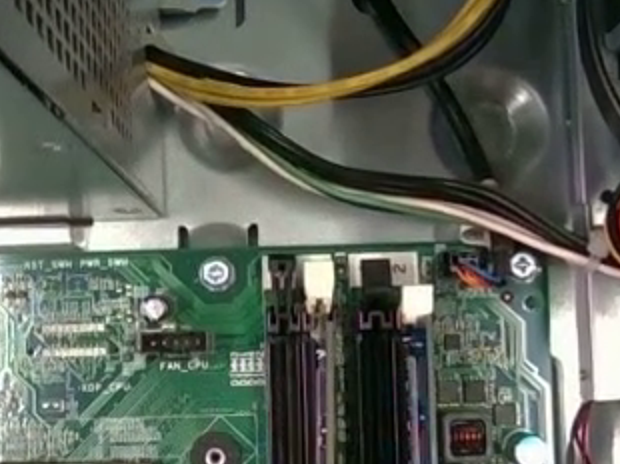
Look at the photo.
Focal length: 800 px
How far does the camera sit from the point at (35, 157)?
13.0 cm
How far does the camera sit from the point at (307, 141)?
20.3 cm
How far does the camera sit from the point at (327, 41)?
20.8 cm
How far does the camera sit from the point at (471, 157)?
20.2 cm
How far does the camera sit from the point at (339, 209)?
19.9 cm
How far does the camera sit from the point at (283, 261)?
18.5 cm
